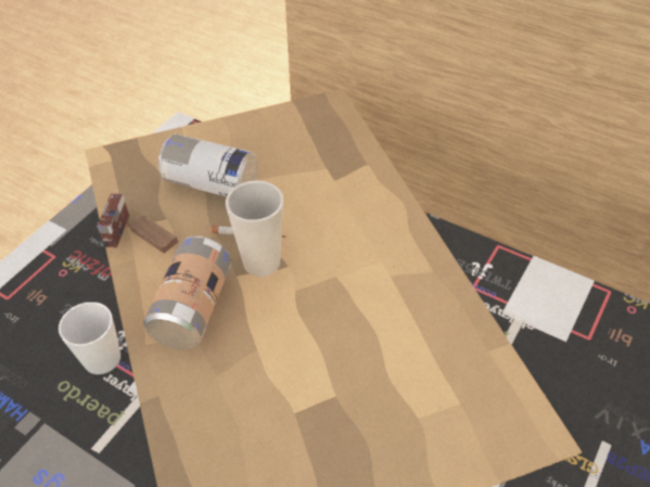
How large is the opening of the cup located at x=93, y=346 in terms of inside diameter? approx. 2 inches
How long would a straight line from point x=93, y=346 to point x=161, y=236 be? approx. 8 inches
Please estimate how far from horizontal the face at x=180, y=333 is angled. approx. 90°
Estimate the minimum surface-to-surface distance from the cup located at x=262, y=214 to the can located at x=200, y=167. approx. 3 inches
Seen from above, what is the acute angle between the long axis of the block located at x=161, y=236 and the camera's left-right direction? approx. 39°
